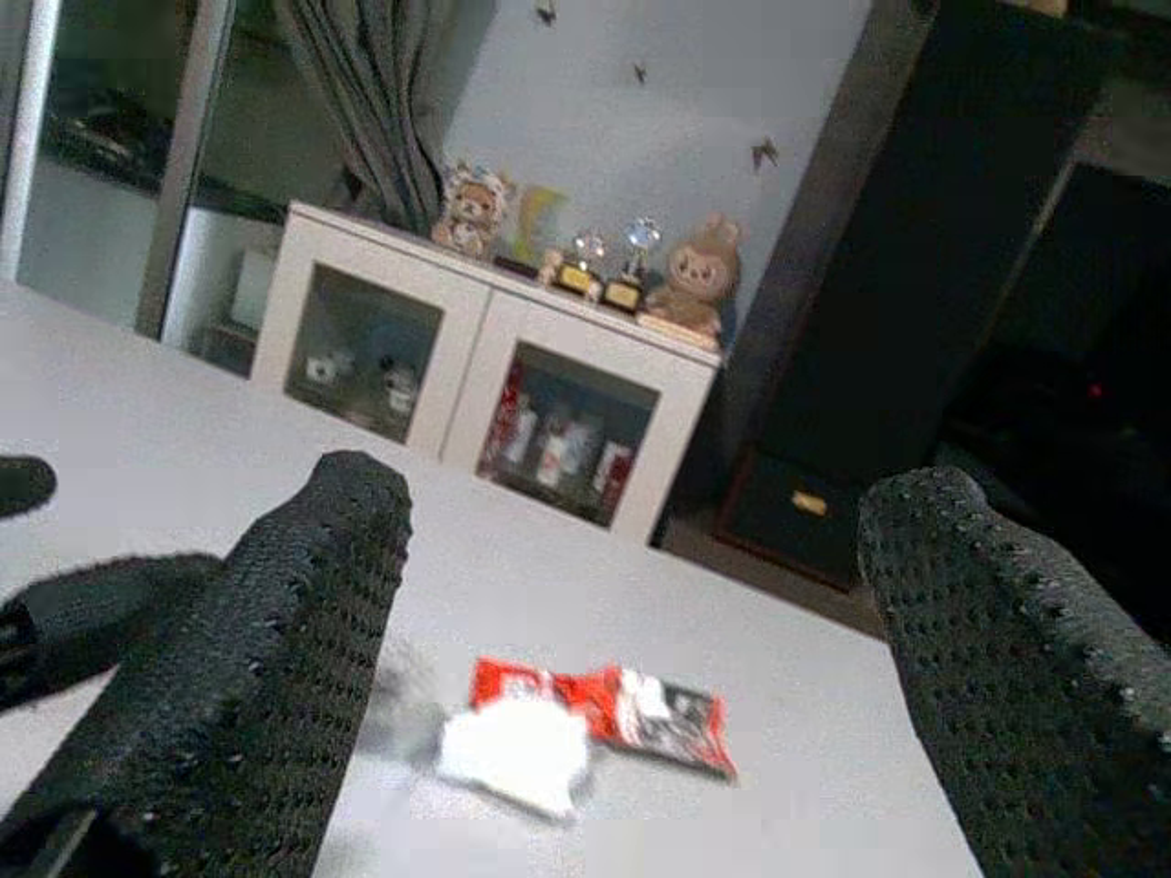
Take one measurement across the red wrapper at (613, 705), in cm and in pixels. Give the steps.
Physical span ≈ 15.3 cm
Endpoints: (476, 667), (721, 735)
Span in pixels = sqrt((721 - 476)^2 + (735 - 667)^2) = 254 px
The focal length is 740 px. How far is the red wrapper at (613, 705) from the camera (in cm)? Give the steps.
Distance = focal length * physical span / span in pixels = 740 * 15.3 / 254 = 44.6 cm
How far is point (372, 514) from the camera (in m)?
0.084
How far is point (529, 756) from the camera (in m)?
0.343
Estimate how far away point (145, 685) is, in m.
0.057
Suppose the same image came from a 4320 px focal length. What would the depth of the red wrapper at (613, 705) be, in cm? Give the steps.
Distance = focal length * physical span / span in pixels = 4320 * 15.3 / 254 = 260.2 cm
